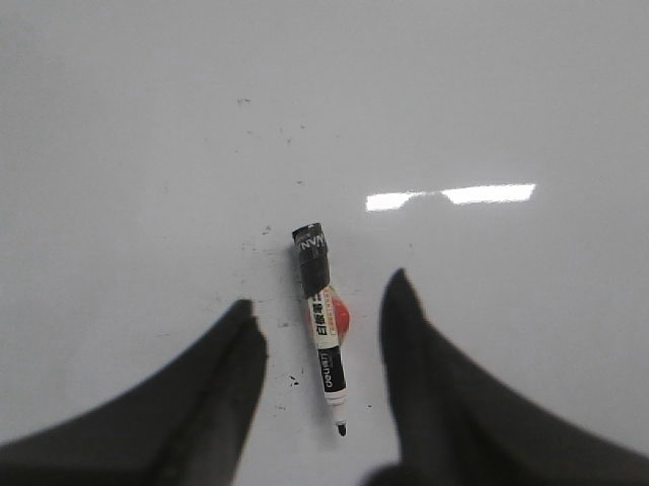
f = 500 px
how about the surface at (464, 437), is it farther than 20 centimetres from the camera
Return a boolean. False
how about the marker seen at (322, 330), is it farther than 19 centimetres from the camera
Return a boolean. True
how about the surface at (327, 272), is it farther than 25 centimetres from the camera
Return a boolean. True
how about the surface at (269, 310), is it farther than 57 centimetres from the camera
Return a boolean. False
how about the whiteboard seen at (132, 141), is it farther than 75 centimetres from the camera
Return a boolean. False
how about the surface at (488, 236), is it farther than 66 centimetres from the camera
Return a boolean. False
